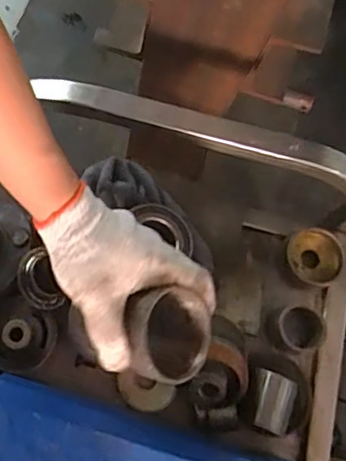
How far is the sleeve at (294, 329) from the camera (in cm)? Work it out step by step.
Opposite edges: (264, 329), (324, 329)
True size ≈ 6.3 cm
Size in pixels = 324 - 264 = 60 px
Focal length ≈ 560 px
Depth = focal length × true size / size in pixels = 560 × 6.3 / 60 = 58.8 cm
